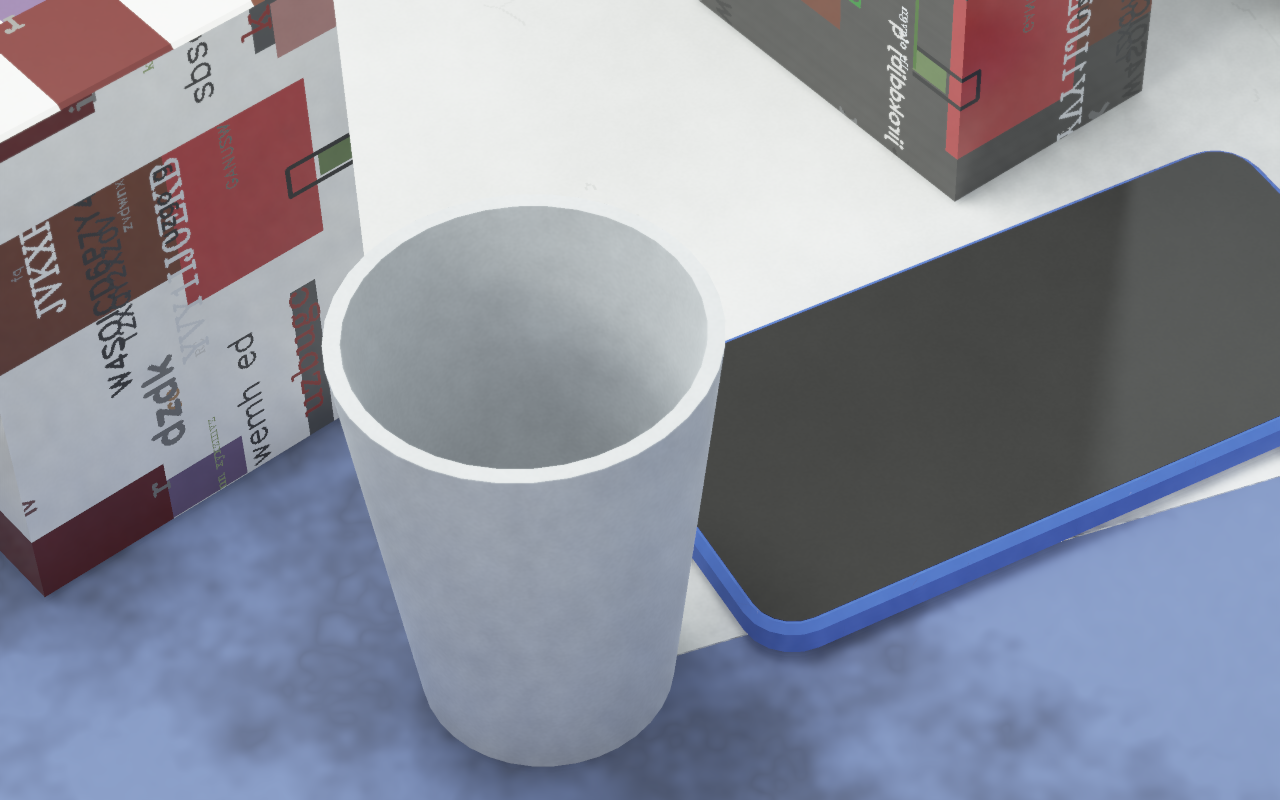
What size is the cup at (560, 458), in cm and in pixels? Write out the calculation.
True span ≈ 10.3 cm
Edges: (480, 199), (644, 727)
Apparent span = √((644 − 480)² + (727 − 199)²) = 553 px
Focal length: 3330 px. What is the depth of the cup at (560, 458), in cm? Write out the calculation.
Depth = focal length × true span / apparent span = 3330 × 10.3 / 553 = 62.0 cm
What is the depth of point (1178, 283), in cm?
67.5
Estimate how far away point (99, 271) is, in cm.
59.5
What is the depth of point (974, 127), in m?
0.692
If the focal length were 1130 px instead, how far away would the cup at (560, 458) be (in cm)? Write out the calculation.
Depth = focal length × true span / apparent span = 1130 × 10.3 / 553 = 21.0 cm
